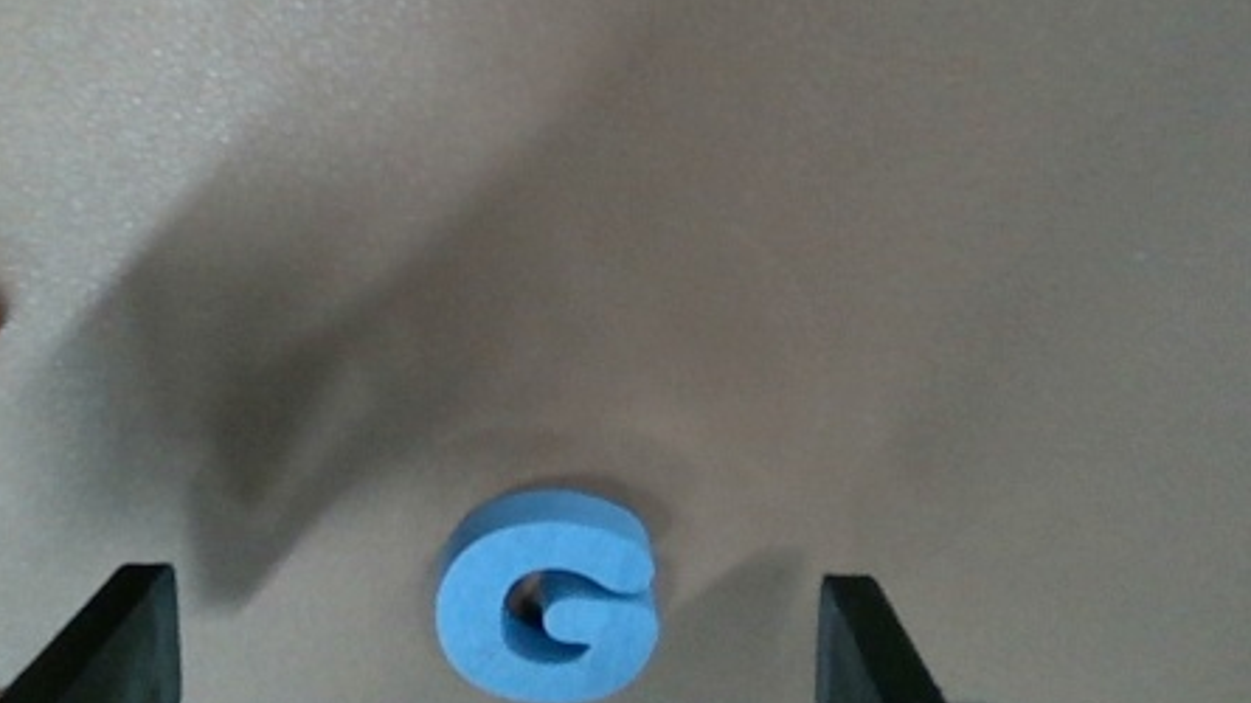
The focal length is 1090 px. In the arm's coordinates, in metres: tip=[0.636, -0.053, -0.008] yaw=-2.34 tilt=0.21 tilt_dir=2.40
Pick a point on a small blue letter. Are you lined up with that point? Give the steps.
Small blue letter: at (569, 645)
Going straight down, the gripper lands at: (499, 626)
Offset right in the picture ≈ 0.011 m
Offset up in the picture ≈ 0.001 m
Picture right, in the arm's axes = (cos(yaw), sin(yaw)) = (cos(-2.34), sin(-2.34)) = (-0.696, -0.718)
Picture up, in the arm's axes = (-sin(yaw), cos(yaw)) = (0.718, -0.696)
Move = offset right × picture right + offset up × picture up = 0.011 × (-0.696, -0.718) + 0.001 × (0.718, -0.696) = (-0.007, -0.009) m
Target = tip + move = (0.636, -0.053) + (-0.007, -0.009) = (0.629, -0.062) m
Length of the move = √((-0.007)² + (-0.009)²) = 0.011 m
Lined up (within 0.02 m)? 0.011 < 0.02, so yes
